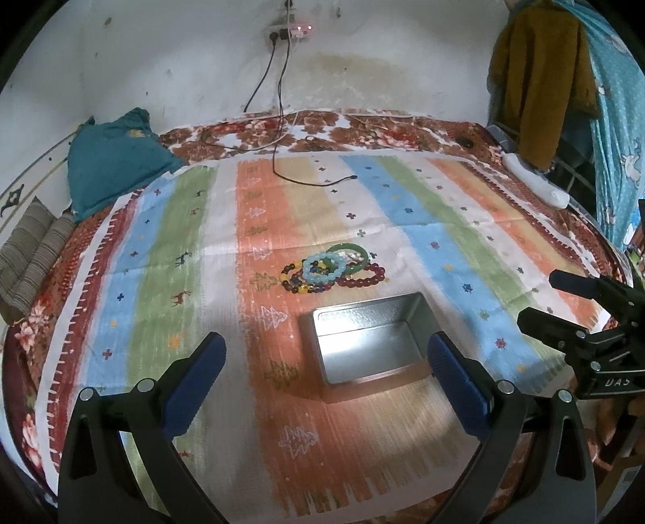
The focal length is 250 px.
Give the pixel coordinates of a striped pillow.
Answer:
(32, 246)

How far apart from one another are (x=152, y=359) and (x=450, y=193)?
772 mm

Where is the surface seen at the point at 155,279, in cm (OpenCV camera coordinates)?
(-29.3, 2.3, 34.9)

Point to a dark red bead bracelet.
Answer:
(365, 282)

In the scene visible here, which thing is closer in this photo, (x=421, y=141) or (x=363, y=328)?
(x=363, y=328)

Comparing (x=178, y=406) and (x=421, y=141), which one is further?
(x=421, y=141)

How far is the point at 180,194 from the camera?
0.534 meters

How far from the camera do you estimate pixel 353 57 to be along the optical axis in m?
0.772

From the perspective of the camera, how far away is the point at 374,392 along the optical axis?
0.252 metres

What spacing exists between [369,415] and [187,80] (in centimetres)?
119.5

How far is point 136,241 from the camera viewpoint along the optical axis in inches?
16.17

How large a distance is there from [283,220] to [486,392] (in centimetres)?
46.1

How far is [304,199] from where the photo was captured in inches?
21.10

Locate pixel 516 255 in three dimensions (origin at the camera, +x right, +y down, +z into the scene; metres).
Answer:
(0.448, -0.025, 0.462)

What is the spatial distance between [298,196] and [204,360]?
0.499m

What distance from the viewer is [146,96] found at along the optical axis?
0.650 m

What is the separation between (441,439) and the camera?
0.670 ft

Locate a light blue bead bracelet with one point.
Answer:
[323,269]

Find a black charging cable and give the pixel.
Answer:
[307,184]

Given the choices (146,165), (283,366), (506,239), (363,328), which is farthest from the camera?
(146,165)

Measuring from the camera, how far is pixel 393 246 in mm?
442

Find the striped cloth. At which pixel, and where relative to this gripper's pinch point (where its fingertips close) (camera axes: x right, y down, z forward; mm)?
(161,258), offset (-303, -48, 252)

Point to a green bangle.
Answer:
(349, 256)
